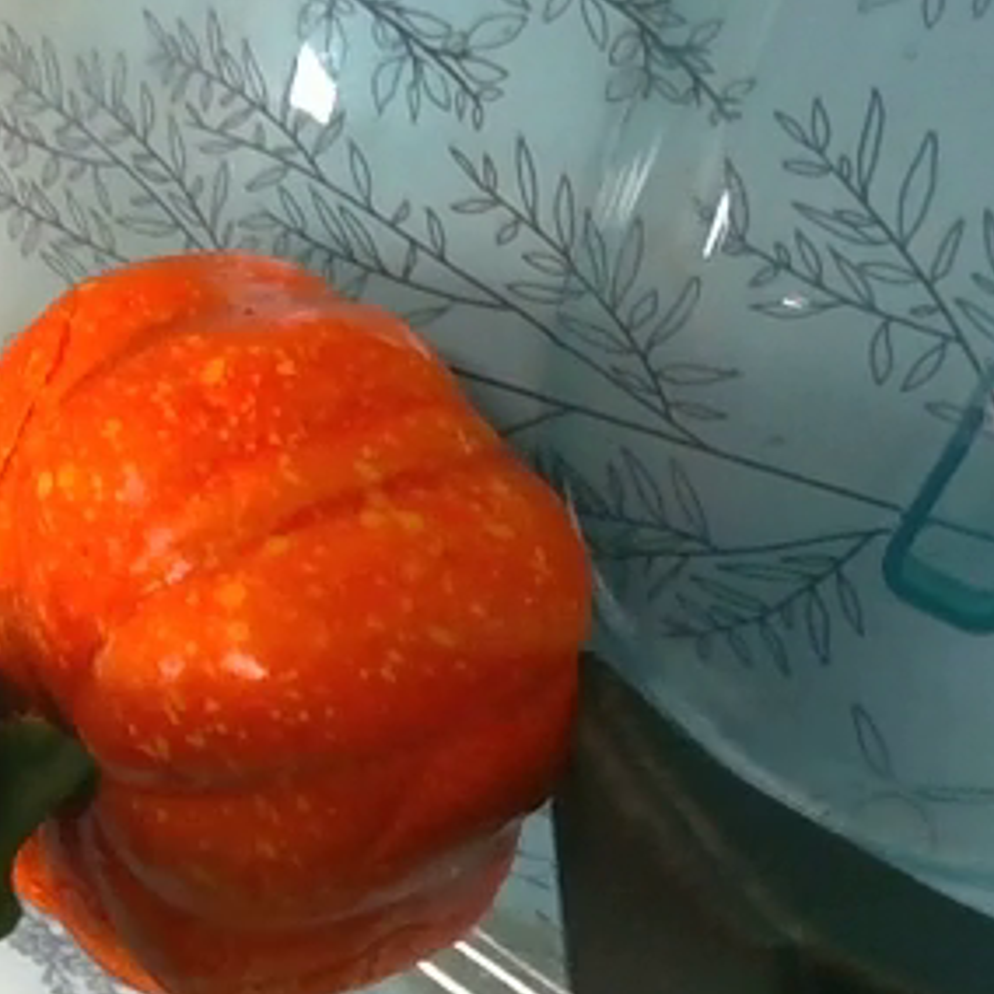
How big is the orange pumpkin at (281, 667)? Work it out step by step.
True span ≈ 7.6 cm
Edge pixels: (136, 266), (391, 971)
Span in the image = √((391 − 136)² + (971 − 266)²) = 750 px
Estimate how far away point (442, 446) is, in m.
0.131
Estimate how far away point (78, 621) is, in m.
0.124
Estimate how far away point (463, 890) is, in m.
0.138
